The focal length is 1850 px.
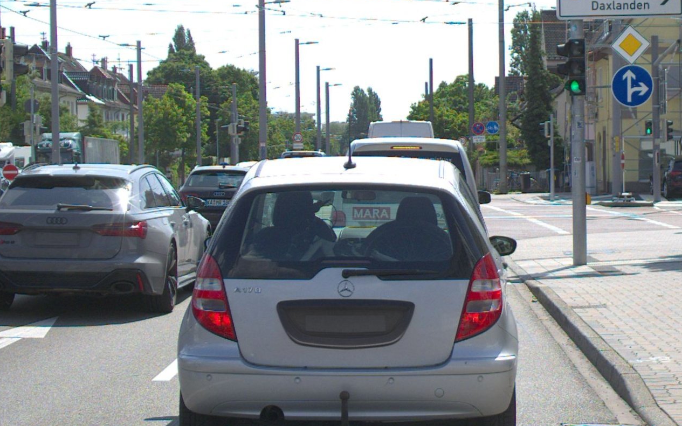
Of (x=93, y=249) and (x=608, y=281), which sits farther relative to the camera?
(x=608, y=281)

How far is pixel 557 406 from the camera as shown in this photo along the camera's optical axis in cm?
1184

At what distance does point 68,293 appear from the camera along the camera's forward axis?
694 inches

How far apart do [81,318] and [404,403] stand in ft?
30.7

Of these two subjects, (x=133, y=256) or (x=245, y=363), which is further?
(x=133, y=256)

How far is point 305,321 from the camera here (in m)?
8.95

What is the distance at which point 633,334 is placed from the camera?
15267 mm

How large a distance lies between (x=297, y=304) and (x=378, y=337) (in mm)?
432

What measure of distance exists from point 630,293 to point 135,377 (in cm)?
778

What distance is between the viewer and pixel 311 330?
29.6 ft

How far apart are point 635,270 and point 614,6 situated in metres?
4.10

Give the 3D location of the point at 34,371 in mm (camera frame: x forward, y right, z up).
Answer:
(13547, -2230, -1149)

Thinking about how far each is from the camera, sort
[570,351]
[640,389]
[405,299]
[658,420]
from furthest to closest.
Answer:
1. [570,351]
2. [640,389]
3. [658,420]
4. [405,299]

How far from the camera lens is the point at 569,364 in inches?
559

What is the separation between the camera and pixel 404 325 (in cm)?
887

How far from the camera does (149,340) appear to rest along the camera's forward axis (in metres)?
15.8

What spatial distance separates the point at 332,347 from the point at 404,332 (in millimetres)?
365

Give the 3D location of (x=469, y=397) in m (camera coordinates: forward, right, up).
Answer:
(8.84, 0.61, -0.88)

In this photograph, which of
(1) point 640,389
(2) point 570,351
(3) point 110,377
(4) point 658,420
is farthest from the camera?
(2) point 570,351

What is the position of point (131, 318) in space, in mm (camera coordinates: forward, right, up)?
(17850, -2013, -1002)

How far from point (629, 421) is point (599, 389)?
57.3 inches

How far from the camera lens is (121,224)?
17.3 m

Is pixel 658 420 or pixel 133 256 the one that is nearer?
pixel 658 420
